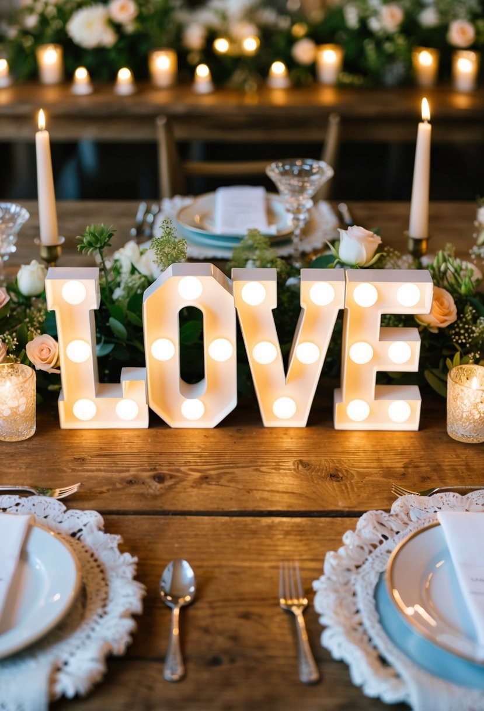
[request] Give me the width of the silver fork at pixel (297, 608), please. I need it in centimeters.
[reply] roughly 2.2 cm
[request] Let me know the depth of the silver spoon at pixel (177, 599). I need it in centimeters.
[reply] roughly 126.3 cm
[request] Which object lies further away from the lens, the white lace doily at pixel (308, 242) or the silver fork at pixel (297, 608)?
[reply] the white lace doily
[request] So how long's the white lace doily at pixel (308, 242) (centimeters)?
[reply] roughly 35.0 cm
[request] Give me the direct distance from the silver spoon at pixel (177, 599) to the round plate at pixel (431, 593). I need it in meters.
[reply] roughly 0.277 m
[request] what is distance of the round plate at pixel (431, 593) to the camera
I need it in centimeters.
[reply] roughly 123.9 cm
